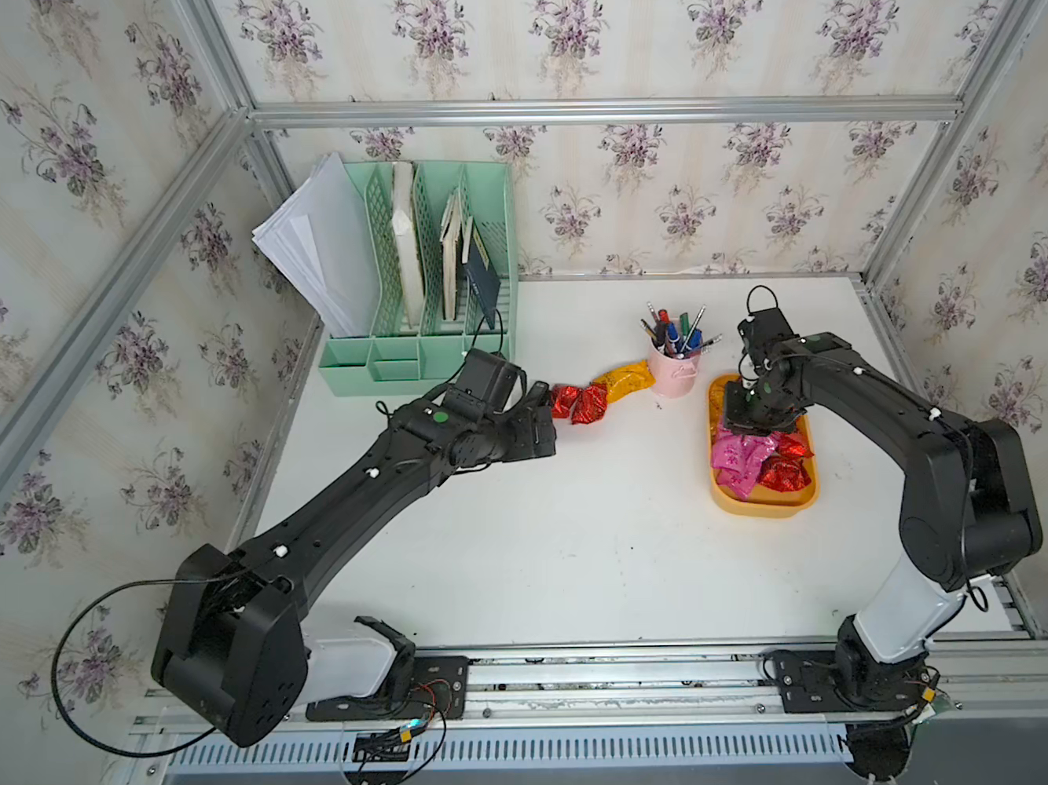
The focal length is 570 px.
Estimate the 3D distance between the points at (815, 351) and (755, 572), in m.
0.377
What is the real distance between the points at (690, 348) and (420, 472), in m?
0.583
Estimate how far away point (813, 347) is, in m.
0.684
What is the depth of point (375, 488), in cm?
50.5
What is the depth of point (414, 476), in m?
0.528
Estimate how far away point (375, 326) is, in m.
1.041
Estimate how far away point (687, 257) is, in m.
1.251
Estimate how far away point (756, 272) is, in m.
1.274
